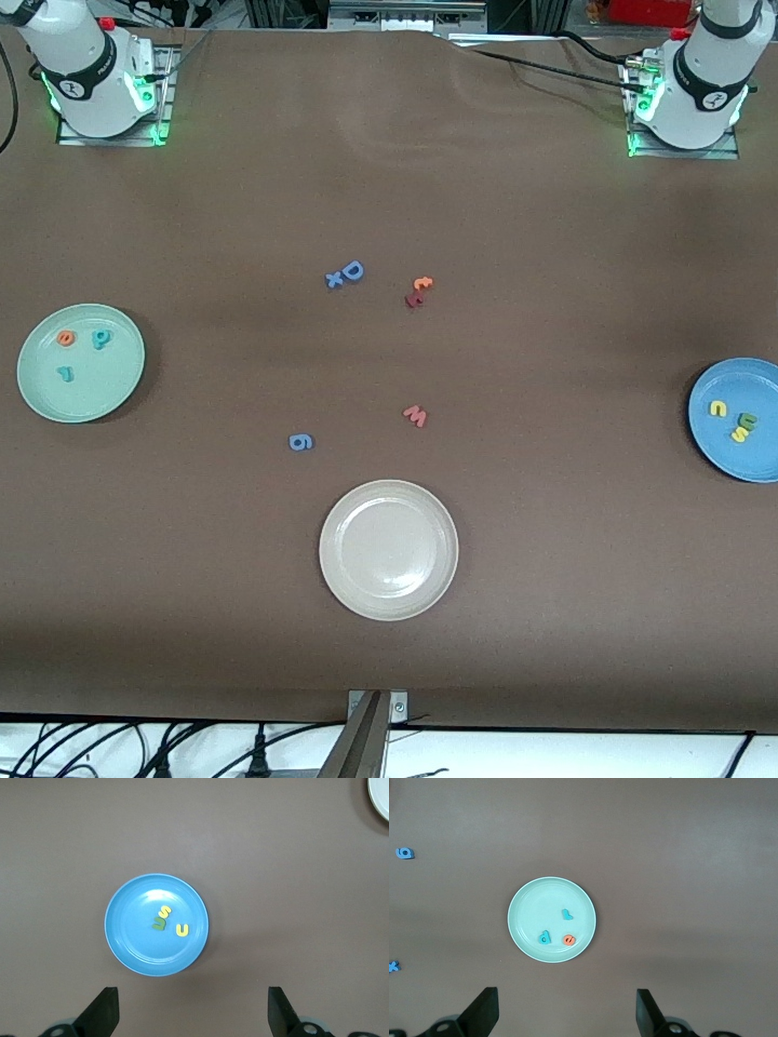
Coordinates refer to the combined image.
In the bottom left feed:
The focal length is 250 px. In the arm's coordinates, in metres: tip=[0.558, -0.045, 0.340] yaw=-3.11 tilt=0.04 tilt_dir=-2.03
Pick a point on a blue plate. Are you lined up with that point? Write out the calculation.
Blue plate: at (129, 935)
Spot straight below the gripper: (202, 919)
Offset right in the image: about -0.142 m
Offset up in the image: about -0.030 m
Image right, in the arm's axes = (cos(yaw), sin(yaw)) = (cos(-3.11), sin(-3.11)) = (-1.000, -0.032)
Image up, in the arm's axes = (-sin(yaw), cos(yaw)) = (0.032, -1.000)
Move = offset right * image right + offset up * image up = -0.142 * (-1.000, -0.032) + (-0.030) * (0.032, -1.000) = (0.141, 0.035) m
New position = tip + move = (0.558, -0.045) + (0.141, 0.035) = (0.699, -0.010) m
Length of the move = sqrt(0.141^2 + 0.035^2) = 0.145 m
Lined up (within 0.02 m)? 0.145 >= 0.02, so no
